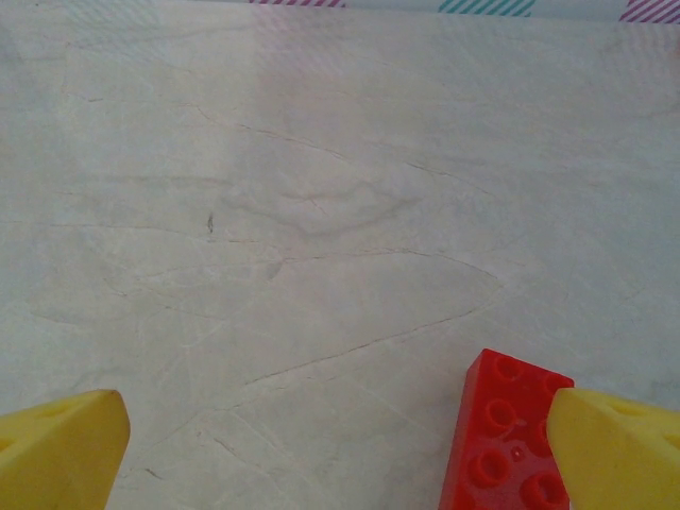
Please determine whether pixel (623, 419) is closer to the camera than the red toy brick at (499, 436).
yes
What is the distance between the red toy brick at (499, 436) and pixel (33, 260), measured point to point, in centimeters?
approx 20.0 cm
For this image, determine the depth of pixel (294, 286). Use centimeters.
Its depth is about 18.2 cm.
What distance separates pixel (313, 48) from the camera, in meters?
About 0.317 m from the camera.
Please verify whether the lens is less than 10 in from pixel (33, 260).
yes
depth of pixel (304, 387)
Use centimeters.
15.5 cm or so.
